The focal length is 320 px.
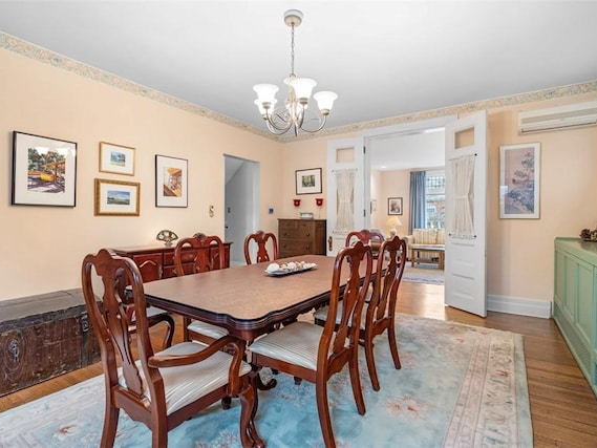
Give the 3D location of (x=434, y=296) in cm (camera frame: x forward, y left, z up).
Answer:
(446, -190, -101)

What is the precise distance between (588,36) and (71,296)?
14.9 ft

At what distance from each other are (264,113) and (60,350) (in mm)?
2212

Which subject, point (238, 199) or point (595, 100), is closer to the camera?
point (595, 100)

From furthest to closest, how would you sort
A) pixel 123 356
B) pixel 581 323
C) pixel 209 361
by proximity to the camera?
1. pixel 581 323
2. pixel 209 361
3. pixel 123 356

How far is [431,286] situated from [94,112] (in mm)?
4952

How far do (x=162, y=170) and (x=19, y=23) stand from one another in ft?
5.45

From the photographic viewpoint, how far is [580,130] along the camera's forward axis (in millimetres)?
3400

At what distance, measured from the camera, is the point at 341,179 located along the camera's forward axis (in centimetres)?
500

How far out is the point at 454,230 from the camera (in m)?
3.93

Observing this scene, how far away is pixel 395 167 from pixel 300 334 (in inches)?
320

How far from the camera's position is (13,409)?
6.15 ft

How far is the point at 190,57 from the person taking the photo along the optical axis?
9.26 ft

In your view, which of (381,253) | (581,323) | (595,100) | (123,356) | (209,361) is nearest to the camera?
(123,356)

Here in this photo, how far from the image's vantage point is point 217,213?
4.44 meters

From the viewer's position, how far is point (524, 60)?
112 inches

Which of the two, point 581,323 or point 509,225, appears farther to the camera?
point 509,225

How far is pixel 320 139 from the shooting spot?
5246mm

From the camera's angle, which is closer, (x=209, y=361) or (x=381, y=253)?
(x=209, y=361)

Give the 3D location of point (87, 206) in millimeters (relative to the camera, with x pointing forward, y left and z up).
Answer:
(3059, 1991, 169)

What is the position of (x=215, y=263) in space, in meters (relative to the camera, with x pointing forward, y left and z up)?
(3.47, 0.89, -0.43)

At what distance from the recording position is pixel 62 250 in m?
2.88

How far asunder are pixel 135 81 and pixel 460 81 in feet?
11.0
